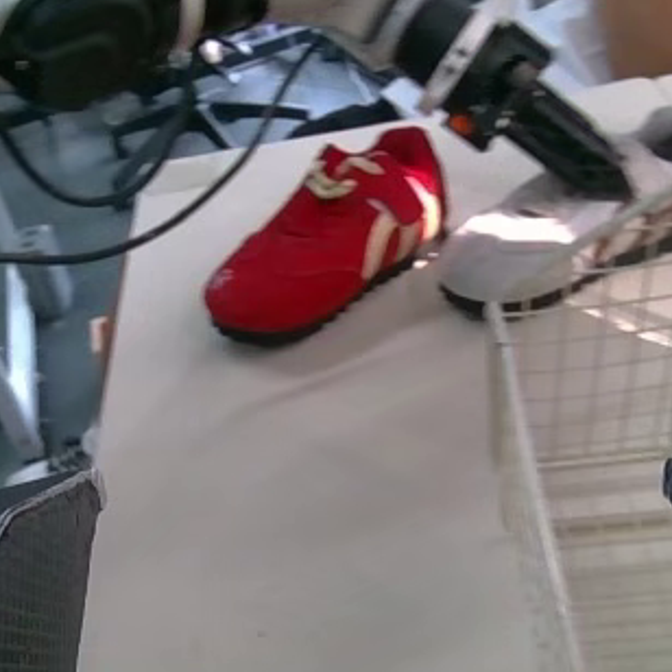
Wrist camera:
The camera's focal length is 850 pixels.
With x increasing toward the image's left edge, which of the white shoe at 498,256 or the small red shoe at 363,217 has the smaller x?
the white shoe
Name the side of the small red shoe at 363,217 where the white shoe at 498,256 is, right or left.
right
